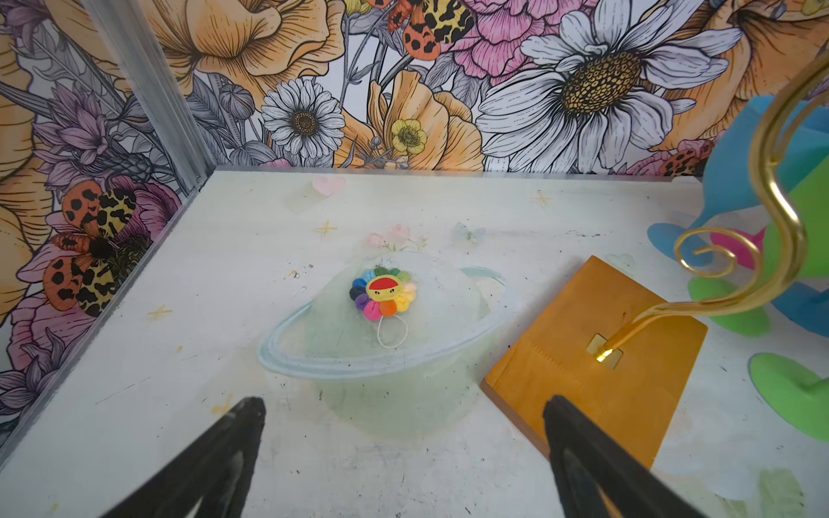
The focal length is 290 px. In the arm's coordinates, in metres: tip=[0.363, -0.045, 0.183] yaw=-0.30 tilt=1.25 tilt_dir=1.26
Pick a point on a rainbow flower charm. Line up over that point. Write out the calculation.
Rainbow flower charm: at (383, 294)
Spot straight below the gripper: (395, 498)
Offset right in the image ≈ -0.014 m
Offset up in the image ≈ 0.155 m
Image right, in the arm's axes = (cos(yaw), sin(yaw)) = (cos(-0.30), sin(-0.30)) = (0.955, -0.296)
Image up, in the arm's axes = (-sin(yaw), cos(yaw)) = (0.296, 0.955)
Move = offset right × image right + offset up × image up = -0.014 × (0.955, -0.296) + 0.155 × (0.296, 0.955) = (0.033, 0.152) m
Goal = tip + move = (0.363, -0.045) + (0.033, 0.152) = (0.396, 0.107) m
Distance to move = √(0.033² + 0.152²) = 0.156 m
Lined up before the move (within 0.02 m)? 0.156 ≥ 0.02, so no
